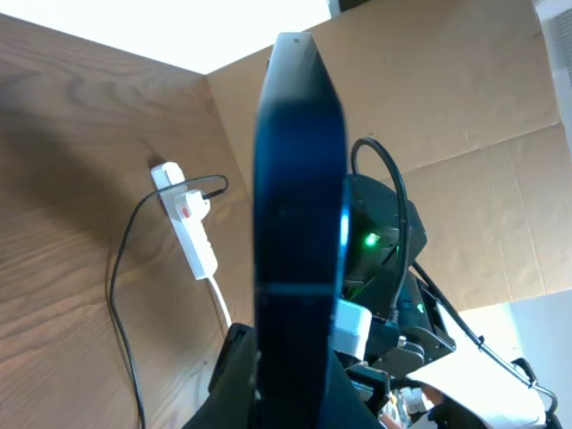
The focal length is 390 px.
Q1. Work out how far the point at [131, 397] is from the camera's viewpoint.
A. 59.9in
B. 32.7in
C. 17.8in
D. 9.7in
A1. C

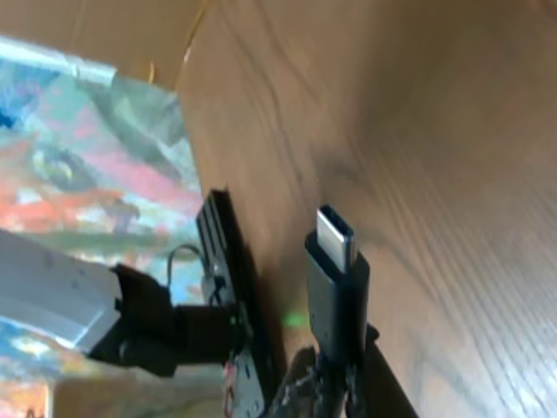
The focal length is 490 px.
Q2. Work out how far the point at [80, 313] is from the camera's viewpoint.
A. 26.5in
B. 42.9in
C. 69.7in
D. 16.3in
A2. D

